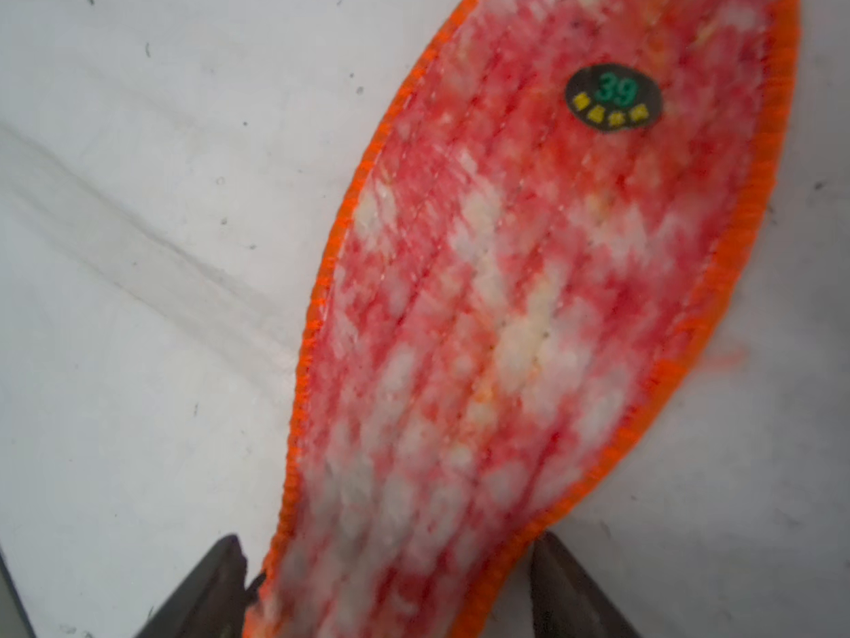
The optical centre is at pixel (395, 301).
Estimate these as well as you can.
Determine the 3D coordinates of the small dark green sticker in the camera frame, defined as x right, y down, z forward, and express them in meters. [0.043, -0.036, 0.085]
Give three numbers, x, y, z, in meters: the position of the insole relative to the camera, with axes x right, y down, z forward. [0.031, -0.013, 0.087]
